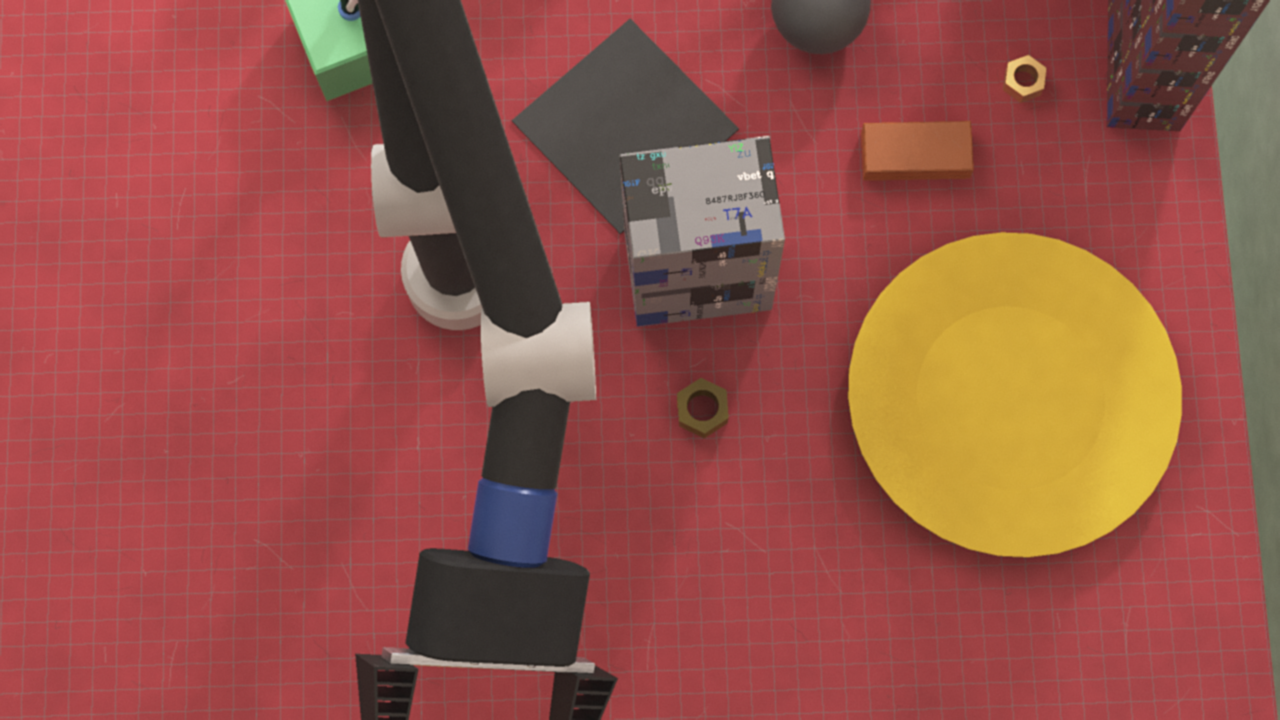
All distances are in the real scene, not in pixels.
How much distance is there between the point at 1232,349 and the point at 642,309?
1.282 ft

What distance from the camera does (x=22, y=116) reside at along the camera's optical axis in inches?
57.17

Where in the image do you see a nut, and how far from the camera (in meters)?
(1026, 67), 1.444 meters

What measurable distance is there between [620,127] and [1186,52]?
0.38 metres

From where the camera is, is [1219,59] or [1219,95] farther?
[1219,95]

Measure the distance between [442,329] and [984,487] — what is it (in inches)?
14.56

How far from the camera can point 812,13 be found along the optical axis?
139.9 centimetres

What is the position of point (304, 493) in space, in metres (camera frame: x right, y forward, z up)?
(-0.218, 1.388, -0.087)

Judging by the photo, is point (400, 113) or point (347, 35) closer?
point (400, 113)

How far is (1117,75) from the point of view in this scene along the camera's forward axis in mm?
1412

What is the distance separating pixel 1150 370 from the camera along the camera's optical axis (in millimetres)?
1386

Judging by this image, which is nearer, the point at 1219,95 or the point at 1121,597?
the point at 1121,597

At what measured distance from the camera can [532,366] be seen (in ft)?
3.69

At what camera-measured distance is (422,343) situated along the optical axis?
4.629ft

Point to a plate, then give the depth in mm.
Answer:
(1015, 394), 1394 mm

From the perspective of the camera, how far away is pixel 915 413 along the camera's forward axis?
1391mm

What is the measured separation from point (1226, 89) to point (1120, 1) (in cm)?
79.8

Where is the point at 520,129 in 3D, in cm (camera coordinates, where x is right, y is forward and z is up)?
(-8.1, 144.3, 15.6)

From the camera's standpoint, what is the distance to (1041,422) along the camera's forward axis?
4.558 feet
